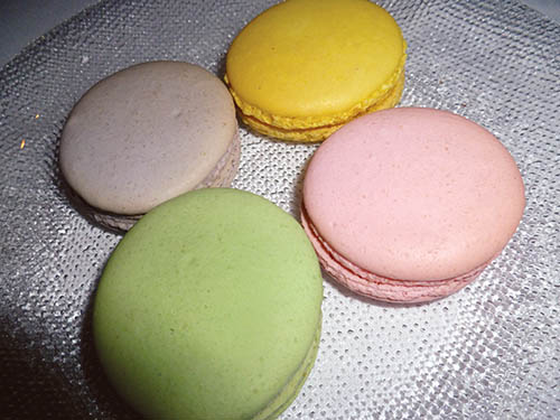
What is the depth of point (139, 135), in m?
0.106
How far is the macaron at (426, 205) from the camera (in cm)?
9.9
